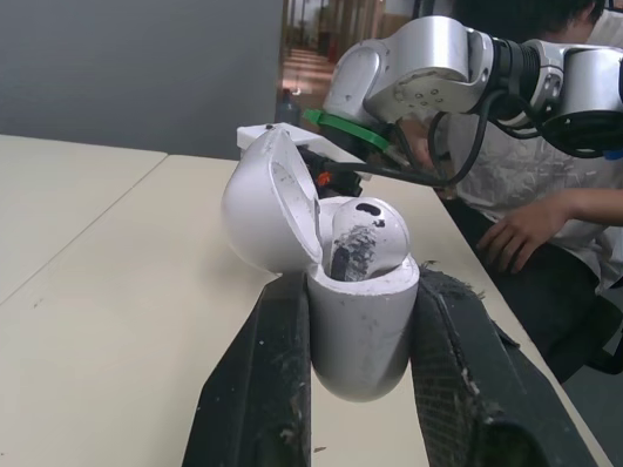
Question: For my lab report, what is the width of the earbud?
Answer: Approximately 1.3 cm

